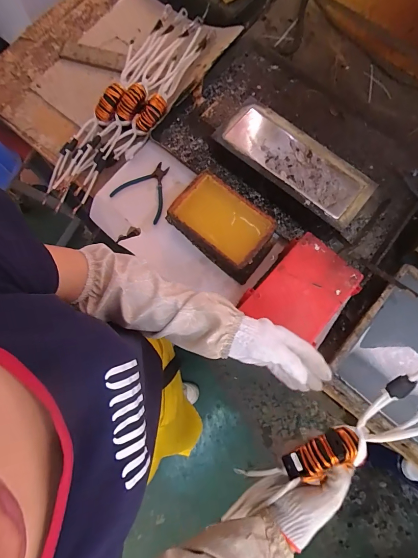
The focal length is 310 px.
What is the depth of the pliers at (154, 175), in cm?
72.5
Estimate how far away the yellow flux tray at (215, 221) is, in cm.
67.5
